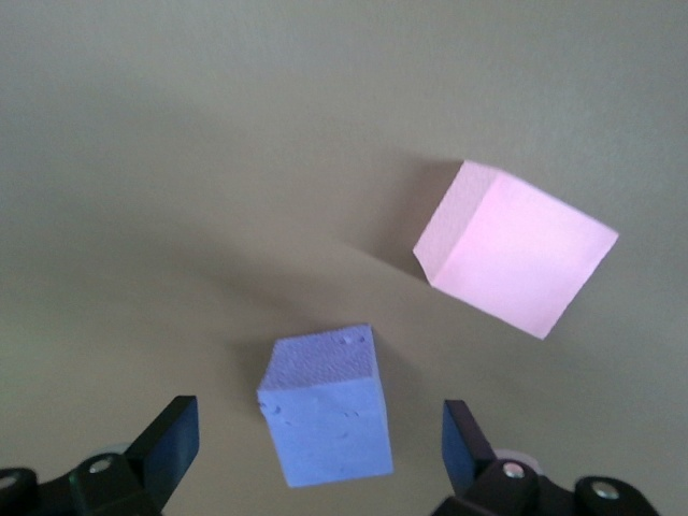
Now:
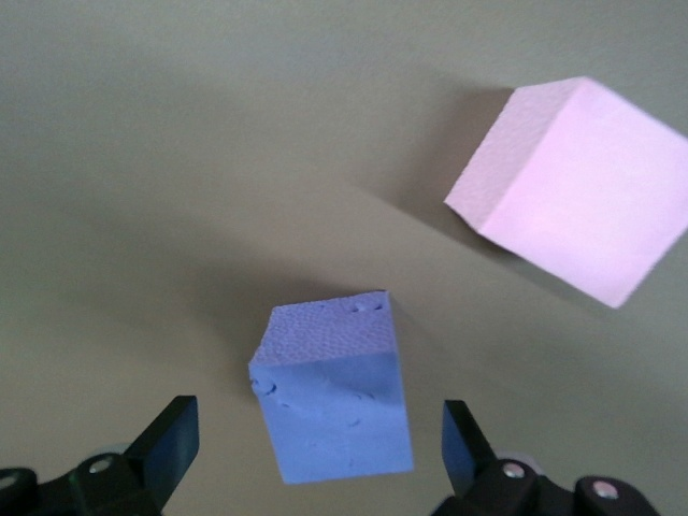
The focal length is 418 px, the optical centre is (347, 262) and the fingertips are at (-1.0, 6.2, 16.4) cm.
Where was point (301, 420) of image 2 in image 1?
[300, 435]
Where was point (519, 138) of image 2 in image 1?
[462, 208]
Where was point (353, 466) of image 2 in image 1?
[343, 471]
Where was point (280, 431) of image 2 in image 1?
[282, 442]
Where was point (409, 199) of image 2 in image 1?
[383, 249]
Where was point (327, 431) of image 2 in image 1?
[321, 442]
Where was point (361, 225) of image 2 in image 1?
[346, 271]
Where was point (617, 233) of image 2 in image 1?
[537, 283]
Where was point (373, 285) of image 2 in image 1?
[358, 319]
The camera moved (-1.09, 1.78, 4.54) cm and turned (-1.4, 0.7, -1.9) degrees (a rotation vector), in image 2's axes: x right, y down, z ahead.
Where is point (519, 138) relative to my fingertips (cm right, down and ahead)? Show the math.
Match in image 1: (462, 208)
Lens distortion: small
Corrected for the turn = (462, 208) rotated by (1.4, -0.7, 1.9) degrees = (459, 202)
Disparity in y = 202 - 138 = 64 px
Pixels from centre = 202 - 262 = -60 px
Depth = (focal length · move down - pixels from centre · move ahead) / disparity = (418 · 1.78 - (-60) · 4.54) / 64 = (744.04 - (-272.4)) / 64 = 1016.44 / 64 = 15.9 cm
Right of the camera = (x - centre x) · depth / focal length = (519 - 347) · 15.9 / 418 = 6.5 cm
Down from the camera = (y - centre y) · depth / focal length = (138 - 262) · 15.9 / 418 = -4.7 cm
Offset = (right, down, depth) - fingertips = (6.5, -4.7, 15.9) - (-1.0, 6.2, 16.4) = (7.5, -10.9, -0.5) cm
Would closing now pinch that exact spot? no
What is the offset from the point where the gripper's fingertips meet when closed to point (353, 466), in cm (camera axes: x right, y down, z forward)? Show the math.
Match in image 1: (343, 471)
Lens distortion: small
Corrected for the turn = (343, 471) rotated by (1.4, -0.7, 1.9) degrees = (331, 458)
Disparity in x = 331 - 353 = -22 px
Pixels from centre = 331 - 347 = -16 px
Depth = (focal length · move right - pixels from centre · move ahead) / disparity = (418 · (-1.09) - (-16) · 4.54) / (-22) = (-455.62 - (-72.64)) / (-22) = -382.98 / (-22) = 17.4 cm
Right of the camera = (x - centre x) · depth / focal length = (353 - 347) · 17.4 / 418 = 0.2 cm
Down from the camera = (y - centre y) · depth / focal length = (466 - 262) · 17.4 / 418 = 8.5 cm
Offset = (right, down, depth) - fingertips = (0.2, 8.5, 17.4) - (-1.0, 6.2, 16.4) = (1.2, 2.3, 1.0) cm
Would closing now pinch that exact spot? no
